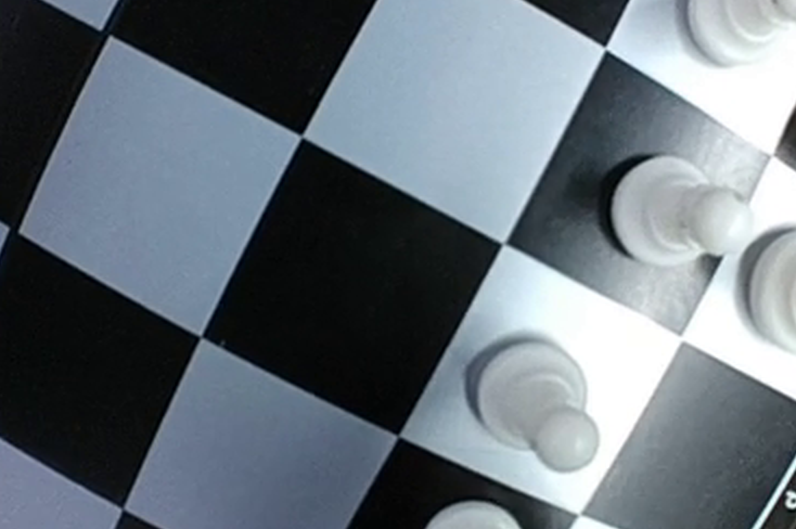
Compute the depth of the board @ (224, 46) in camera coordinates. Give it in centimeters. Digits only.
9.8
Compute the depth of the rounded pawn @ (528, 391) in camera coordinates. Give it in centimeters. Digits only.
9.8
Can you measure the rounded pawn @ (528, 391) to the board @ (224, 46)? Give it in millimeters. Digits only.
62
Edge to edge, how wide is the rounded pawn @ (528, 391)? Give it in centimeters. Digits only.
1.4
